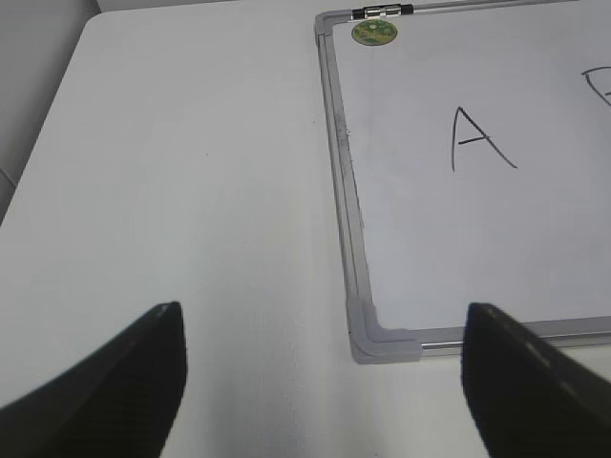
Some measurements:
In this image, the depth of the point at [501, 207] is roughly 40.5 cm.
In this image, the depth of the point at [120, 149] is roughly 49.2 cm.
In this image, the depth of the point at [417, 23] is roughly 58.3 cm.
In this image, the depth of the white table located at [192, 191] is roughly 45.1 cm.
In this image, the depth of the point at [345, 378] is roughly 33.5 cm.
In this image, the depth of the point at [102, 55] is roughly 59.9 cm.
